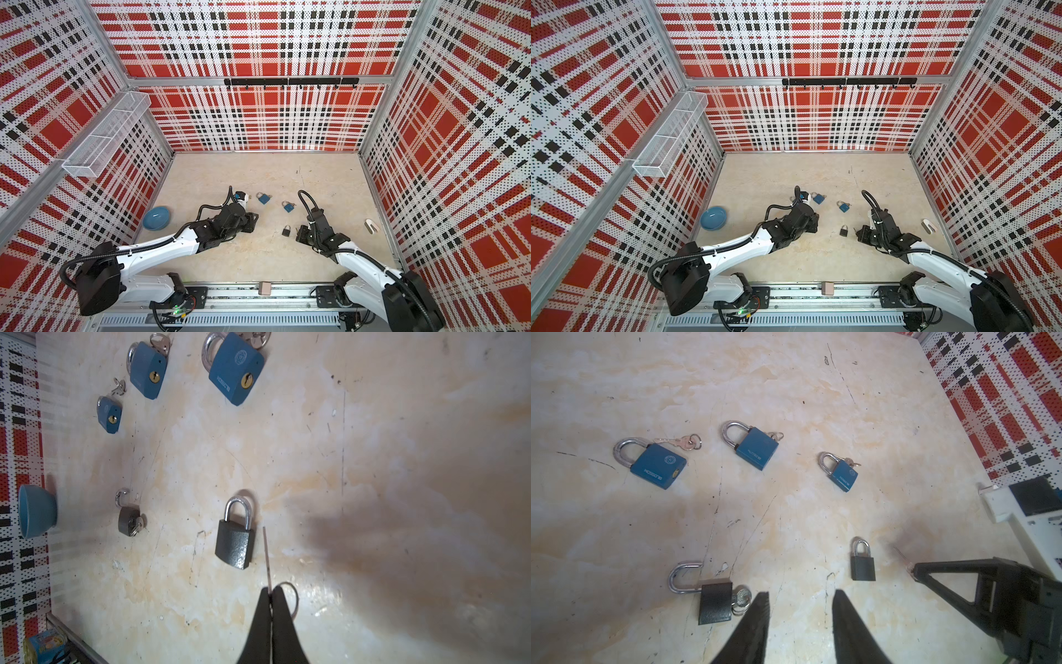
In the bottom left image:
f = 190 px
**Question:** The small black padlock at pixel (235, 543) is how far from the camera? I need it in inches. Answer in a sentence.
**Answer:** The small black padlock at pixel (235, 543) has a depth from the camera of 5.7 inches.

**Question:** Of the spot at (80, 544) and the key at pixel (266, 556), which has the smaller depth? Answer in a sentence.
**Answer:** Of the spot at (80, 544) and the key at pixel (266, 556), nearest the camera position is the key at pixel (266, 556).

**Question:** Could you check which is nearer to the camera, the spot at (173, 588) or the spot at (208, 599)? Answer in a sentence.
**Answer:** Comparing the spot at (173, 588) and the spot at (208, 599), the smaller distance from the camera belongs to the spot at (208, 599).

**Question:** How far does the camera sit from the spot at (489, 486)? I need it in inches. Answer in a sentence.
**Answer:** From the lens, the spot at (489, 486) is about 3.2 inches away.

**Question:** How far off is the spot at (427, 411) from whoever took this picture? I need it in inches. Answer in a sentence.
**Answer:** From where the picture was taken, the spot at (427, 411) is about 3.6 inches away.

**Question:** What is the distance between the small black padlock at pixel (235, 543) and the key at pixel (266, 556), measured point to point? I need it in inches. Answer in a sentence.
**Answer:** The actual distance between the small black padlock at pixel (235, 543) and the key at pixel (266, 556) is close to 1.0 inches.

